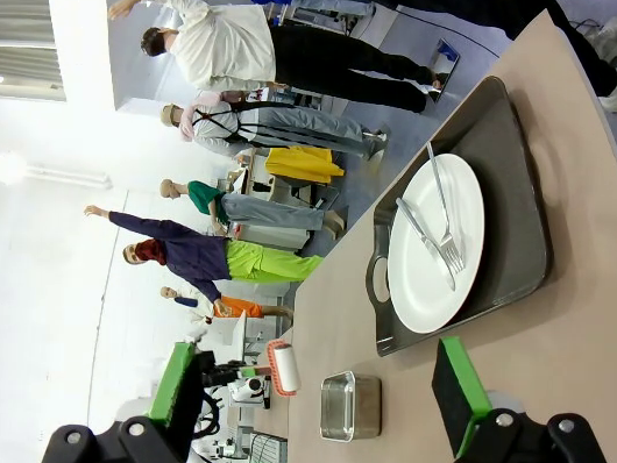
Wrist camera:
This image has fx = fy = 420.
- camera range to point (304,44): 1893 millimeters
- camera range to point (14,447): 3408 millimeters
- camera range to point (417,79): 2101 millimeters
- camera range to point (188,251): 3047 millimeters
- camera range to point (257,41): 1824 millimeters
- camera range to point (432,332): 528 millimeters
